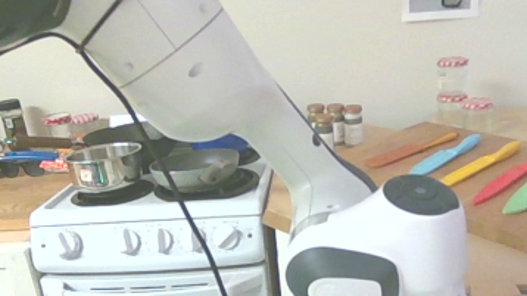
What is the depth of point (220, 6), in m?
0.457
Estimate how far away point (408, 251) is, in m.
0.526
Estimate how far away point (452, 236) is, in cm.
52.1
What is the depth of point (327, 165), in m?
0.622
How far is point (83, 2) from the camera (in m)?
0.407
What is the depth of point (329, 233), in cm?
54.3
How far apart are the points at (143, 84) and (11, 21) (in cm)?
10.5
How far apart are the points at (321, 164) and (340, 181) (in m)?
0.028
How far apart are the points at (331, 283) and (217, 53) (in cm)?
23.3
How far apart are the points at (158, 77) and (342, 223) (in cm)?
21.8
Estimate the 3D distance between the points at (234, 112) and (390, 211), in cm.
16.6
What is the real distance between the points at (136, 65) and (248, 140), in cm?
17.9
